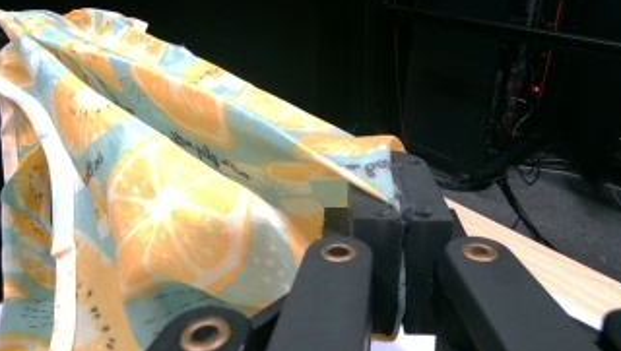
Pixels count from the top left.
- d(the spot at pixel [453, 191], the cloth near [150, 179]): 172.9 centimetres
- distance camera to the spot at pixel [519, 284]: 6.0 centimetres
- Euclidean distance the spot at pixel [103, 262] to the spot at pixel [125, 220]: 2.5 centimetres
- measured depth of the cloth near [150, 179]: 11.2 centimetres
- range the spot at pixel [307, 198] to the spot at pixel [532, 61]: 196.9 centimetres
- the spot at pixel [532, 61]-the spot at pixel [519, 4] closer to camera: the spot at pixel [519, 4]
